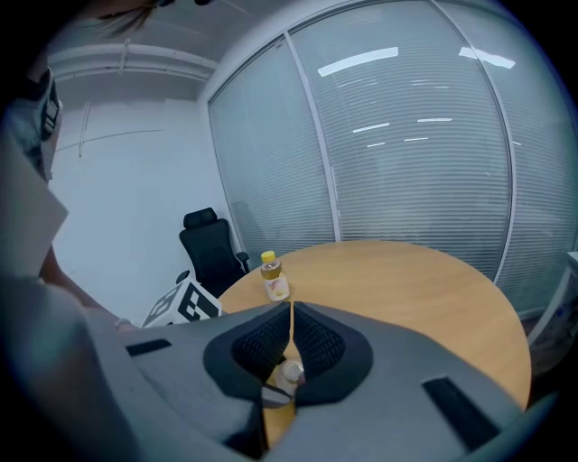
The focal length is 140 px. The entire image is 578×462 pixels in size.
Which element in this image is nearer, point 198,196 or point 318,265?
point 318,265

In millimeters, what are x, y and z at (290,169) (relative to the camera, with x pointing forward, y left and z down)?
(867, 2, -434)

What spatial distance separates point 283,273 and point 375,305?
285 mm

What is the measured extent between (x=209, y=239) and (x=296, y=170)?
3.482 ft

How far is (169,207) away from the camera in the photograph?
1.08 m

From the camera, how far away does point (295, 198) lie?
92.5cm

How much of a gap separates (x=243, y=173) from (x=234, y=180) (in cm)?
15.4

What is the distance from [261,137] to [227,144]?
0.46 meters

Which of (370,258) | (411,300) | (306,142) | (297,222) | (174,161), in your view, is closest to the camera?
(411,300)

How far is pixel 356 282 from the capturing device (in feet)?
1.42

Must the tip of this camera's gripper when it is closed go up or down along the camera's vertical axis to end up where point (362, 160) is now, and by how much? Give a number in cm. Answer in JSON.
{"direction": "up", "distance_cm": 44.3}

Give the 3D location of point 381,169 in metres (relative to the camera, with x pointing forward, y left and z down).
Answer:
(0.588, -0.467, -0.332)

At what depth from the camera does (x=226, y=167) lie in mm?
1202

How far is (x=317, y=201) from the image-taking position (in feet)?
2.79

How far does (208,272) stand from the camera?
122.0cm

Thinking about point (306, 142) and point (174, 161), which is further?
point (174, 161)

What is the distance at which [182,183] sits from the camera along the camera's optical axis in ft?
3.79

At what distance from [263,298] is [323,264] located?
0.30 m

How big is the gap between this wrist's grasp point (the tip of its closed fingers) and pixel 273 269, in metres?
0.30

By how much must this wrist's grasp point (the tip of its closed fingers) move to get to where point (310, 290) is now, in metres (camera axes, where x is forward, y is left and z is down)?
(0.347, -0.075, 0.144)

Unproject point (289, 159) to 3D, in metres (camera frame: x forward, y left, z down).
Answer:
(0.844, 0.008, -0.496)

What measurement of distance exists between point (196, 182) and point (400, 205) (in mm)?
1769

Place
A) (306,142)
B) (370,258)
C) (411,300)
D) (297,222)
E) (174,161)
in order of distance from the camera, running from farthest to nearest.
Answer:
(174,161) > (297,222) > (306,142) > (370,258) > (411,300)

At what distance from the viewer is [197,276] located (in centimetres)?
117.3

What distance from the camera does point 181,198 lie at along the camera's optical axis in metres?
1.16

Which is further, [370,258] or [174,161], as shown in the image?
[174,161]

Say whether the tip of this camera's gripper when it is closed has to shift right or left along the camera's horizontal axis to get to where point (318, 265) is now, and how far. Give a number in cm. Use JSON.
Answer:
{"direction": "right", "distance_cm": 13.3}
